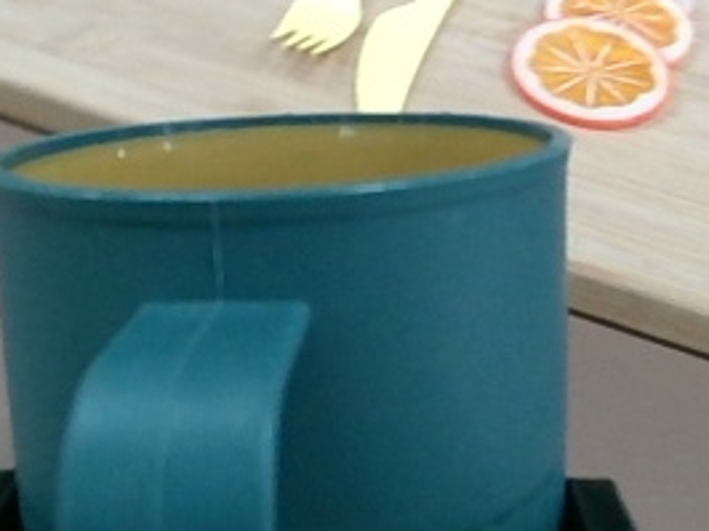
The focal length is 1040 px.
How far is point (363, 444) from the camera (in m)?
0.107
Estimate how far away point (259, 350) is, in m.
0.099
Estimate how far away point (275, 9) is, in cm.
38.9
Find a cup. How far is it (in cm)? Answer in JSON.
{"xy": [286, 326], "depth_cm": 10.1}
